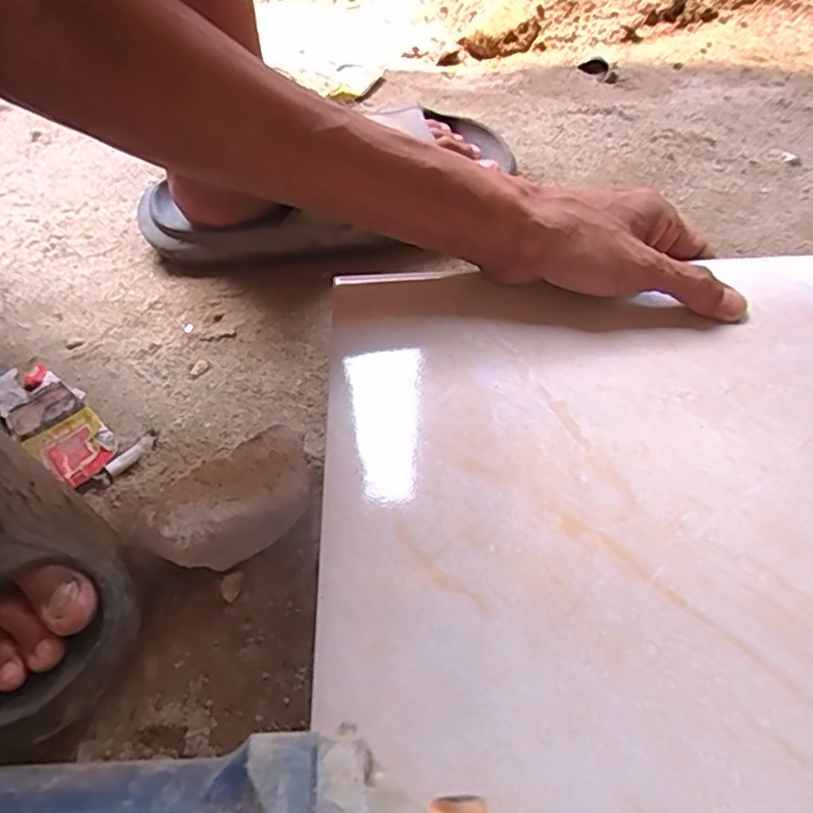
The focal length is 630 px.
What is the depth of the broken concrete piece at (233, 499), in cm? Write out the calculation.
Edge pixels: (138, 538), (304, 445)
Physical span ≈ 11.0 cm
Span in the image = sqrt((304 - 138)^2 + (538 - 445)^2) = 190 px
Depth = focal length * physical span / span in the image = 630 * 11.0 / 190 = 36.5 cm
